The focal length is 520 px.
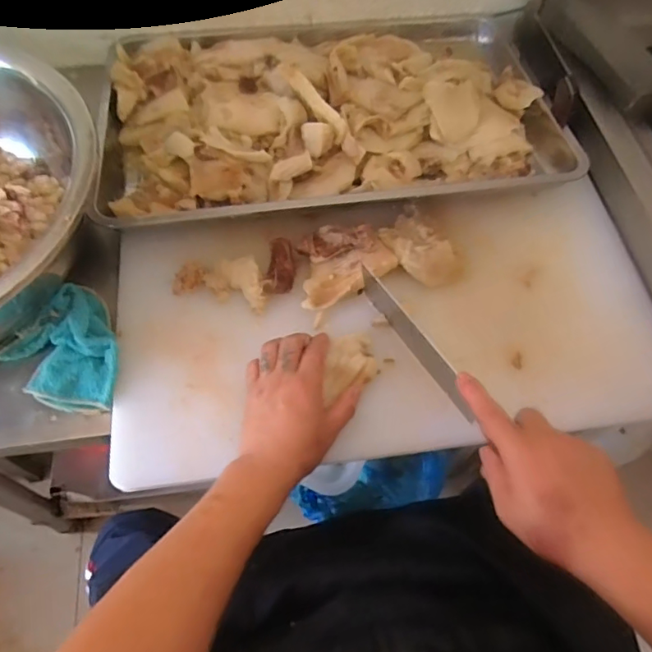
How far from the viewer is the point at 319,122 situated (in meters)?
0.649

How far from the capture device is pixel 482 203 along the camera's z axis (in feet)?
2.181

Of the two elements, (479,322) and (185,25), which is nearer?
(479,322)

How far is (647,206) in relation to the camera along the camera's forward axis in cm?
60.5

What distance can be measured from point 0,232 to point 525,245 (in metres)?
0.610

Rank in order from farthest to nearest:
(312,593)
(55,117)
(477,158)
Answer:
(477,158), (55,117), (312,593)

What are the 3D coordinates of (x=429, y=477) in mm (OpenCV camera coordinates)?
(203, 296, 1020)

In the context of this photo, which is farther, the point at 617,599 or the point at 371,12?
the point at 371,12

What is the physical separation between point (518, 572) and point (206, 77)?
2.287ft

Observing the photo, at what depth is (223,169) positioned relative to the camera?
24.05 inches

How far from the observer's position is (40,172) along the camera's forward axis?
671 millimetres

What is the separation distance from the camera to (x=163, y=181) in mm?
631

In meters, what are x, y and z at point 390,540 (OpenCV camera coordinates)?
(0.069, 0.229, 0.556)

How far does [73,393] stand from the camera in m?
0.538

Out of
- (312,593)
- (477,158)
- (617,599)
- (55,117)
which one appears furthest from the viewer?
(477,158)

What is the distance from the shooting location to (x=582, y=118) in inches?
27.04

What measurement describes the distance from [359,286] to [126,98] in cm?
41.1

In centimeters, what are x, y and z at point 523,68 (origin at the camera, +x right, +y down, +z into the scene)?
(29.0, -37.9, 76.7)

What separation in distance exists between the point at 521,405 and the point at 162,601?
0.369 meters

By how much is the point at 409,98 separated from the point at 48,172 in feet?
1.567

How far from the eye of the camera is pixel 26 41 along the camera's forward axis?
77.1 centimetres

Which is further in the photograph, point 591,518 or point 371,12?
point 371,12

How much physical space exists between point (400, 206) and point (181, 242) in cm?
27.1
